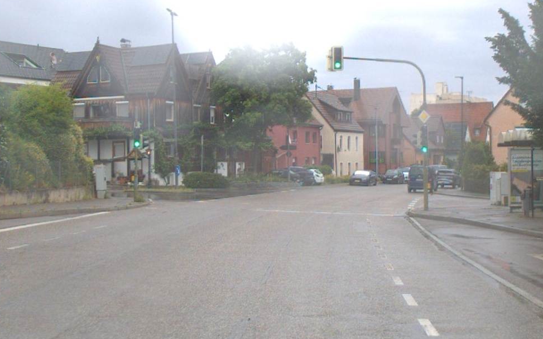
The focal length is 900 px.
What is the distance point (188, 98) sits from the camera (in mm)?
67708

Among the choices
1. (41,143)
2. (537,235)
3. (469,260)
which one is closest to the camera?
(469,260)

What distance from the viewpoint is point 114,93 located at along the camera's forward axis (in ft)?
214

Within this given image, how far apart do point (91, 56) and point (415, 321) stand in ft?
192

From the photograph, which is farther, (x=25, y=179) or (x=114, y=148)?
(x=114, y=148)

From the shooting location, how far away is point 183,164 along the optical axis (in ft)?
216

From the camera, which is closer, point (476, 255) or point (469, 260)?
point (469, 260)

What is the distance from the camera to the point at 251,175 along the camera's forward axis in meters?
67.8

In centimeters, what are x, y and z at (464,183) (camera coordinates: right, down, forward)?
(1417, 94, 6570)

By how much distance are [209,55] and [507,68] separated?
47.1 metres

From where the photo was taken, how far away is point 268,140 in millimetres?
67846

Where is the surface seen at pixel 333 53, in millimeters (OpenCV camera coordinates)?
(2612, -4690, 37965)

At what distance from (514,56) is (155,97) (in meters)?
41.7

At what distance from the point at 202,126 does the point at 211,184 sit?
27.3ft

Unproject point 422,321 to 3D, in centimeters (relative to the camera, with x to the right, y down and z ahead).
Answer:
(162, 156, 962)

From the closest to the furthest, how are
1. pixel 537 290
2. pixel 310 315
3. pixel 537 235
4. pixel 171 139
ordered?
pixel 310 315 → pixel 537 290 → pixel 537 235 → pixel 171 139

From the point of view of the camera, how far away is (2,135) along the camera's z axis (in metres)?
30.8

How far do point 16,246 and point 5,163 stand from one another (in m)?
14.3

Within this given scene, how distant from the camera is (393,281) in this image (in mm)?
13130

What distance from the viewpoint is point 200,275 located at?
44.7ft

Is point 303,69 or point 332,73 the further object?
point 303,69

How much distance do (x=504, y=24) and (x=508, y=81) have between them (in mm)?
1489

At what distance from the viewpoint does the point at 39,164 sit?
113ft
